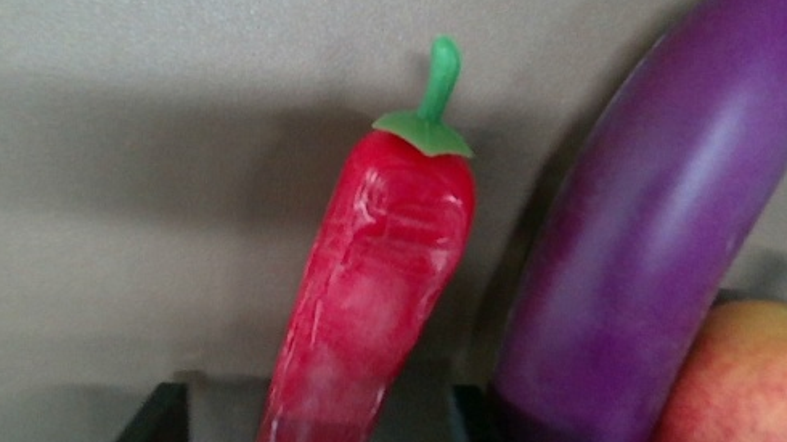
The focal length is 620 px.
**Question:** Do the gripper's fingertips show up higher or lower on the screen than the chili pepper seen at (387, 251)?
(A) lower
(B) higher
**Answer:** A

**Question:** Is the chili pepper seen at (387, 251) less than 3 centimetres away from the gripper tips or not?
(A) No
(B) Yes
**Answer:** A

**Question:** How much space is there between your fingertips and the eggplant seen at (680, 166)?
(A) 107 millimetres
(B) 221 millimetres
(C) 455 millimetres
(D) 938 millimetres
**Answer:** A

